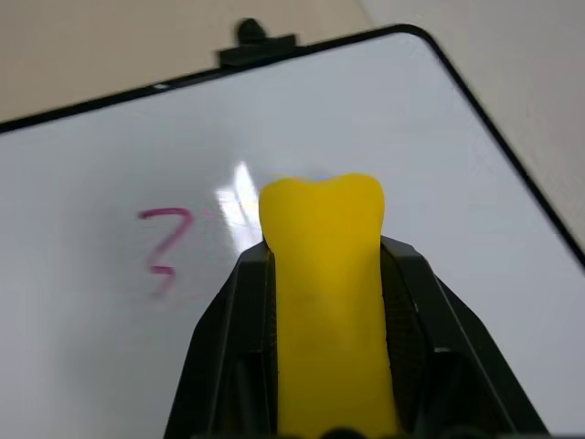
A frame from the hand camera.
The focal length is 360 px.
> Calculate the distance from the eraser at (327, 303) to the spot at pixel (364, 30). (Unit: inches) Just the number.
4.9
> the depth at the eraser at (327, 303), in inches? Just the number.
3.2
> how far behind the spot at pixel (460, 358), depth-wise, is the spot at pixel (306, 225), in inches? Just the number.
1.1
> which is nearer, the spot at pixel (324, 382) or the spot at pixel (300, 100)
spot at pixel (324, 382)
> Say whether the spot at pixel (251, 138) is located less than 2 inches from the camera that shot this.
No
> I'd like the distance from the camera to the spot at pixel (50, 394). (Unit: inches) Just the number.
3.8
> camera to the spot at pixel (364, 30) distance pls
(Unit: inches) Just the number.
6.1
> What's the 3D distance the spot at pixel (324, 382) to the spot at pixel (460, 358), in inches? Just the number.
1.1
